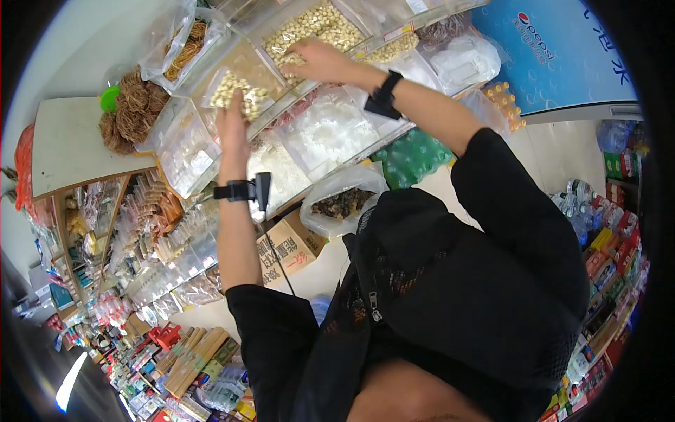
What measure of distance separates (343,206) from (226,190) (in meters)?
0.521

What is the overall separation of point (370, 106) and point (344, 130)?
0.362 metres

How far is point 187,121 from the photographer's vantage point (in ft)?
1.594

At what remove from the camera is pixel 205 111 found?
467 mm

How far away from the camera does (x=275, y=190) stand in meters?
0.781

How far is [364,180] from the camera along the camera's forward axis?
0.704m

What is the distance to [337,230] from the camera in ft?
2.547

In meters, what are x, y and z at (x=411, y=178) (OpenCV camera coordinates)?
(0.355, -0.118, 0.833)

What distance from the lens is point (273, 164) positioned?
79.4cm

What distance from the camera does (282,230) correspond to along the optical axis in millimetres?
760

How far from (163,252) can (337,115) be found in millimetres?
1038

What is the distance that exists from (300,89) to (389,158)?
48.0 cm

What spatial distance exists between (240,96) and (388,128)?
1.612ft

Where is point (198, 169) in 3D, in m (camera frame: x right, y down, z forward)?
(-0.359, -0.106, 0.531)

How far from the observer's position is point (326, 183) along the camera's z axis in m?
0.751

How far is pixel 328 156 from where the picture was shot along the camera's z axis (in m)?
0.729

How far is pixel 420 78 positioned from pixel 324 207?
629mm

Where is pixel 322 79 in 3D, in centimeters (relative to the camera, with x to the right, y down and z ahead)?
(-0.4, -21.5, 31.9)
